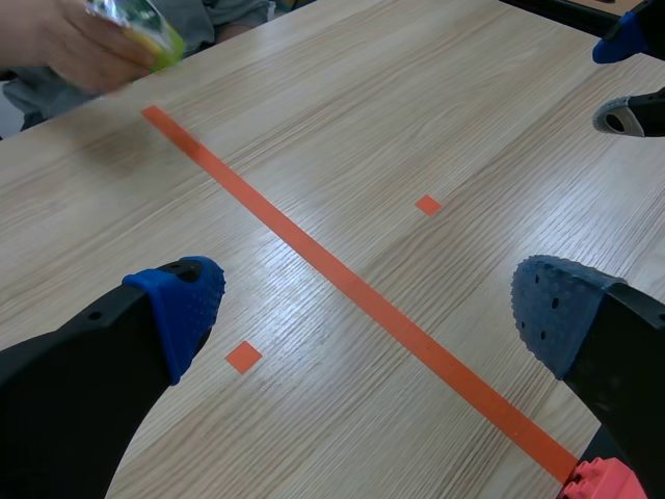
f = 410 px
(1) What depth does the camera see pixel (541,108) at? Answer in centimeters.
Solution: 46.2 centimeters
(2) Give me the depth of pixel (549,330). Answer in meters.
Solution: 0.100 meters
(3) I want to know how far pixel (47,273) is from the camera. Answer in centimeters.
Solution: 35.5 centimeters
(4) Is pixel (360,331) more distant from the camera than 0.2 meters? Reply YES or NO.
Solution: YES
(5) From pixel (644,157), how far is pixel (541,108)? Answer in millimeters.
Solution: 117 millimeters
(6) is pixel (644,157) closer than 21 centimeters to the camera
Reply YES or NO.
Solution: NO
